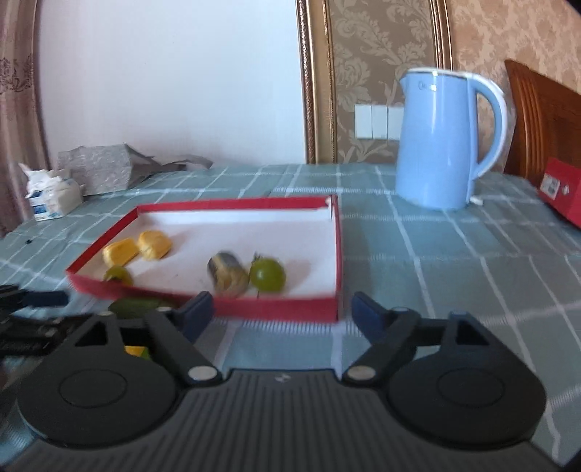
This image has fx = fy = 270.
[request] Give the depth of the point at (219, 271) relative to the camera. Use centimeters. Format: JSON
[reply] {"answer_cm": 24.7}
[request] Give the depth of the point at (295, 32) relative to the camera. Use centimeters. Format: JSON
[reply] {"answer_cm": 63.2}
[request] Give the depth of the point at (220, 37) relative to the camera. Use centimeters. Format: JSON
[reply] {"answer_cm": 66.6}
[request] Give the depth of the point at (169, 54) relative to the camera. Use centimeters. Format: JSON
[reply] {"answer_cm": 70.5}
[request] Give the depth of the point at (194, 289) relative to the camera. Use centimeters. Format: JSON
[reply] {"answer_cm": 27.1}
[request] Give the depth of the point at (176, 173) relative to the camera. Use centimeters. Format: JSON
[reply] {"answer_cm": 68.5}
